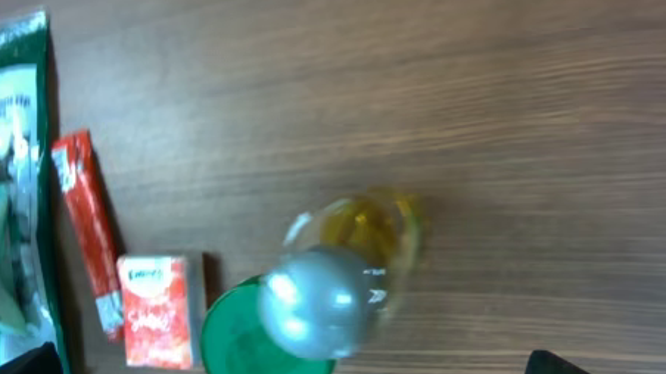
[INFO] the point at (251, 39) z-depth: 12.2 in
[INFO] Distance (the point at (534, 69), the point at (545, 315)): 5.3 in
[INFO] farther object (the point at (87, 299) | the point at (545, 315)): the point at (87, 299)
